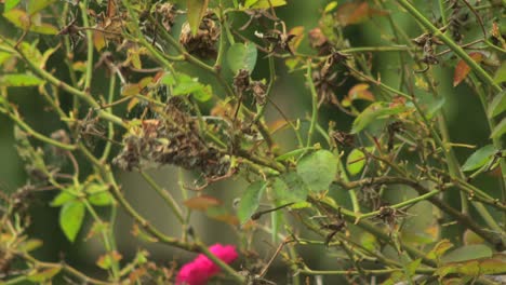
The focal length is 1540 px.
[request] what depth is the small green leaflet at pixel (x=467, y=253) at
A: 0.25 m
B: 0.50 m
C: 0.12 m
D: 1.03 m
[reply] D
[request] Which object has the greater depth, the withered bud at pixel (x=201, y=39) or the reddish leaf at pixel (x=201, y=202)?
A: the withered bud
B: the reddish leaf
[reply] B
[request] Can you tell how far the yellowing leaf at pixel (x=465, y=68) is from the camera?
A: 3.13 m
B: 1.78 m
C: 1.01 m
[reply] C
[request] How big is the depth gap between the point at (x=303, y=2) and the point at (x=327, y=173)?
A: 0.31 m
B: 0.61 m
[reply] B
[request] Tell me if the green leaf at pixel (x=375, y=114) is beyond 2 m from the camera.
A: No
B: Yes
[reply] A
